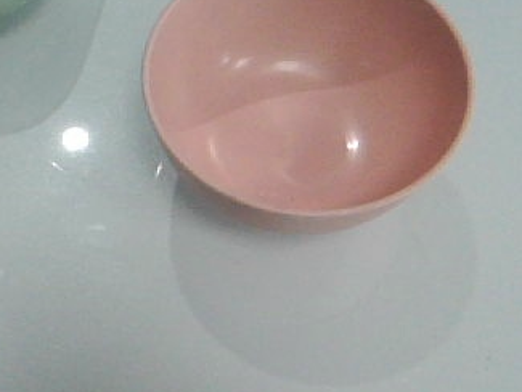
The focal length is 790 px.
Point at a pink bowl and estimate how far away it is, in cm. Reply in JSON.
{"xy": [309, 81], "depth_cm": 37.8}
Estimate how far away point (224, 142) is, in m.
0.373
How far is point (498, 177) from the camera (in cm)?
37.2
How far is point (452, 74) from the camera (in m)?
0.329
